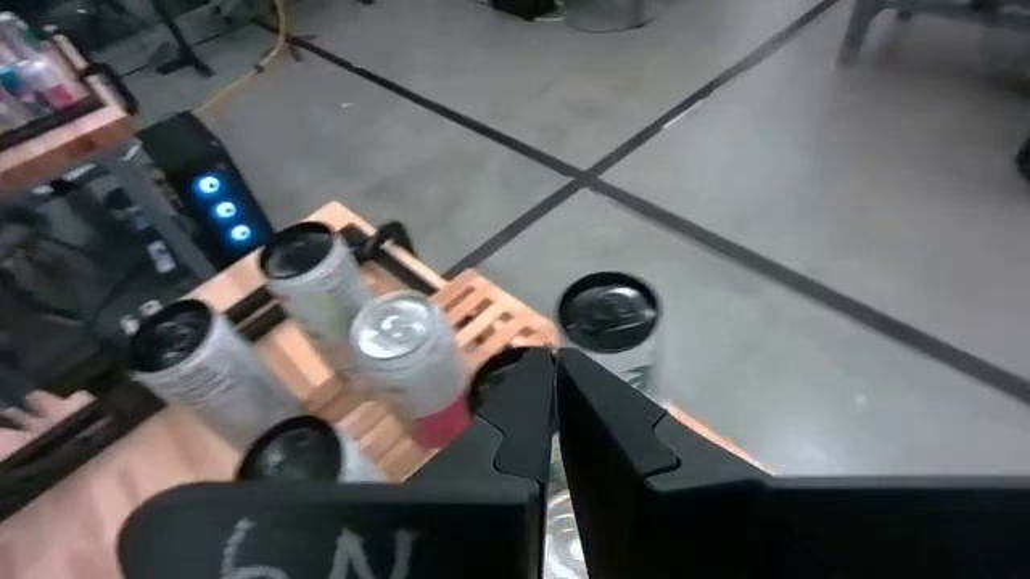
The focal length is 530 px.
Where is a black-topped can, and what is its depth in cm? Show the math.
Pixel: (609, 307)
Endpoints: (568, 288), (657, 346)
Span in the image = sqrt((657 - 568)**2 + (346 - 288)**2) = 106 px
True span ~ 5.6 cm
Distance from the camera = focal length * true span / span in the image = 530 * 5.6 / 106 = 28.0 cm
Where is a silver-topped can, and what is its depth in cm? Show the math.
Pixel: (403, 335)
Endpoints: (384, 393), (454, 335)
Span in the image = sqrt((454 - 384)**2 + (393 - 335)**2) = 91 px
True span ~ 5.6 cm
Distance from the camera = focal length * true span / span in the image = 530 * 5.6 / 91 = 32.6 cm
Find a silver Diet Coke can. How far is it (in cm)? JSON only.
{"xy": [198, 367], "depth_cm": 30.1}
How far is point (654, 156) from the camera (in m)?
2.231
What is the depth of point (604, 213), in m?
2.046
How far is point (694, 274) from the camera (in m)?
1.770
